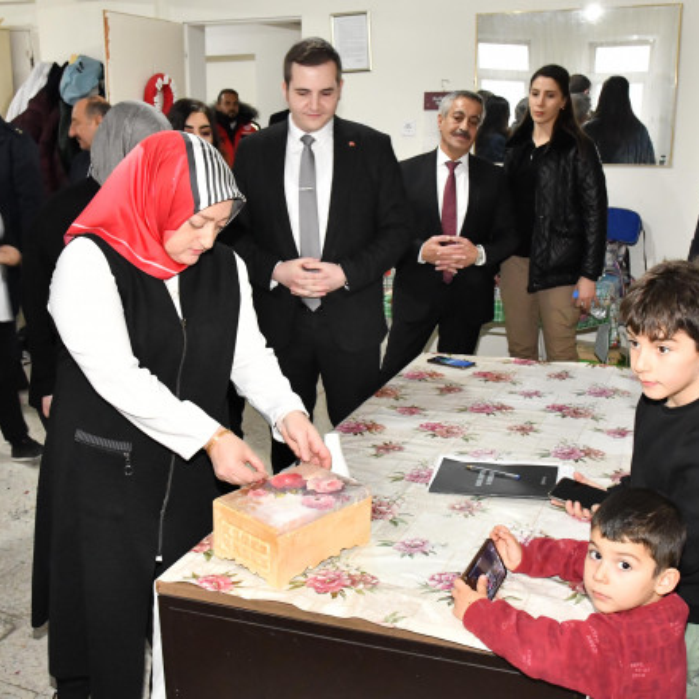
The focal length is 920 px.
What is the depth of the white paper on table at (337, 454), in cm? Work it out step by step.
Opposite edges: (329, 432), (342, 477)
True span: about 9.5 cm
Span in pixels = sqrt((342 - 329)^2 + (477 - 432)^2) = 47 px
Distance = focal length * true span / span in pixels = 920 * 9.5 / 47 = 186.0 cm
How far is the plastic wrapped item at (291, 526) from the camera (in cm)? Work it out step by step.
Opposite edges: (215, 555), (370, 493)
True span: about 28.6 cm
Span in pixels = sqrt((370 - 215)^2 + (555 - 493)^2) = 167 px
Distance = focal length * true span / span in pixels = 920 * 28.6 / 167 = 157.6 cm
